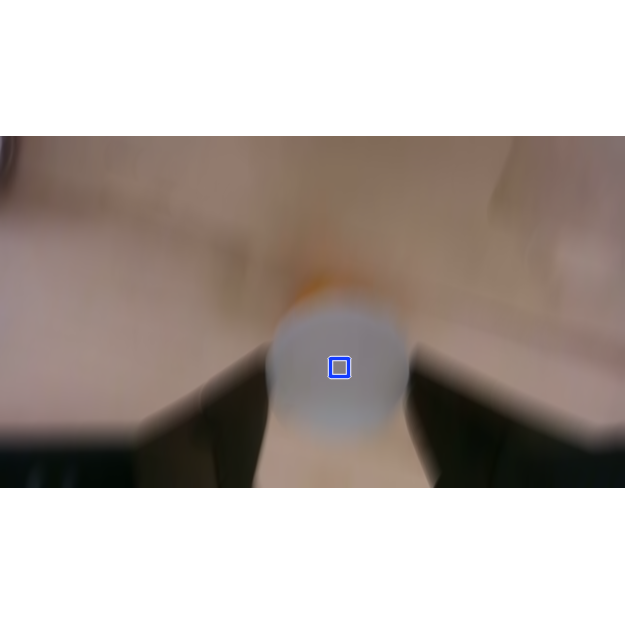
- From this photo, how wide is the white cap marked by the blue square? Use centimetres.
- roughly 4.4 cm
